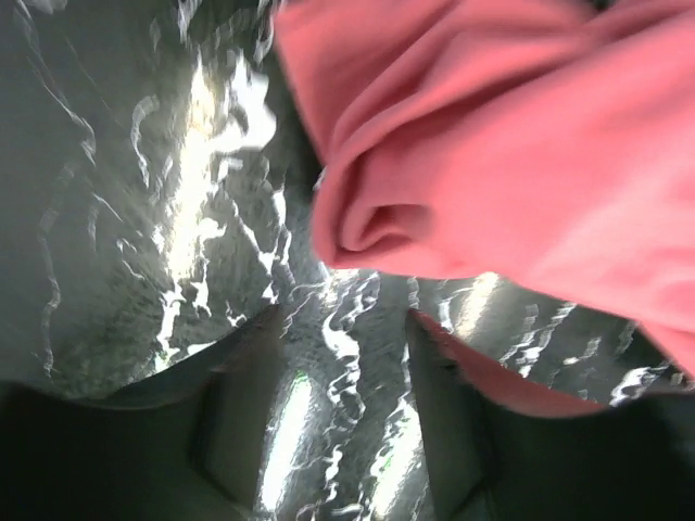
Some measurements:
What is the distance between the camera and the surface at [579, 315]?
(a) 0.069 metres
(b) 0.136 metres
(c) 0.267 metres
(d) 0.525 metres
(c) 0.267 metres
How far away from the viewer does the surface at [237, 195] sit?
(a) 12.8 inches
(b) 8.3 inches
(b) 8.3 inches
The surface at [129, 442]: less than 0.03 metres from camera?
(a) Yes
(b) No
(b) No
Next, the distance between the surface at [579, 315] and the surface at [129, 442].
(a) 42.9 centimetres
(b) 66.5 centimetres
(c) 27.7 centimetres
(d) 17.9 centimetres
(c) 27.7 centimetres
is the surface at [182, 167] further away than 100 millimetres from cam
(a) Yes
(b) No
(a) Yes
